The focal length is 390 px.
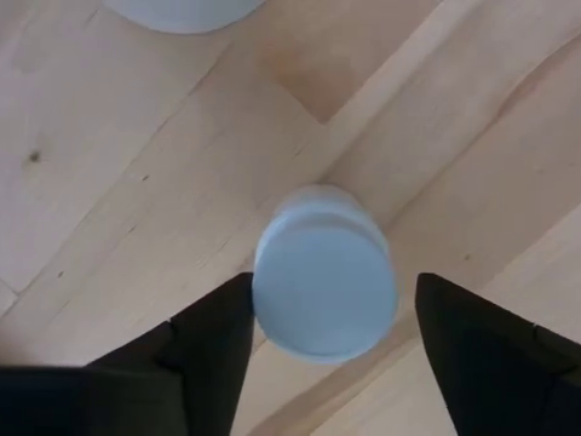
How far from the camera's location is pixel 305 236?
0.294ft

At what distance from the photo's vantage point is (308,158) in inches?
6.22

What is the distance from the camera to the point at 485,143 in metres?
0.153

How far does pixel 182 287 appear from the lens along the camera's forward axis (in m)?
0.171

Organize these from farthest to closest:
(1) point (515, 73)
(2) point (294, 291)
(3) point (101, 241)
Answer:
1. (3) point (101, 241)
2. (1) point (515, 73)
3. (2) point (294, 291)

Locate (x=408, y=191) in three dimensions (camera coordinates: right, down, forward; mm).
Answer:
(47, -10, 158)

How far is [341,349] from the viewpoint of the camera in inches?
3.68

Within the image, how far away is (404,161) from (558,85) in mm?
63

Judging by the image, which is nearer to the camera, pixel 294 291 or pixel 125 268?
pixel 294 291

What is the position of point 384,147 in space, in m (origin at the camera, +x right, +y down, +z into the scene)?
(0.037, -0.028, 0.155)

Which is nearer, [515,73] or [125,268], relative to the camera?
[515,73]

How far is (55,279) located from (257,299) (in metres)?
0.126

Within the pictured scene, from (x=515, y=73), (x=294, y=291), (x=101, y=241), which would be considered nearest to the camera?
(x=294, y=291)

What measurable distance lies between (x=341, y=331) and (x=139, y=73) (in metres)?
0.128

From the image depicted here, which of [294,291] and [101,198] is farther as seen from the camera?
[101,198]

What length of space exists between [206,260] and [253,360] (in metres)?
0.050

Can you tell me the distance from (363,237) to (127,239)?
118mm

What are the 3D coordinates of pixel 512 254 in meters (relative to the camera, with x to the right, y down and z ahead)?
(0.091, 0.015, 0.160)

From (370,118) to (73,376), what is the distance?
13.9 cm

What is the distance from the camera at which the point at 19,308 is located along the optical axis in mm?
177

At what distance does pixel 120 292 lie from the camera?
17.3cm

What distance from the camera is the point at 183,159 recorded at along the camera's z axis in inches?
6.33

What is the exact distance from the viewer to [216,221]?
16.5 cm
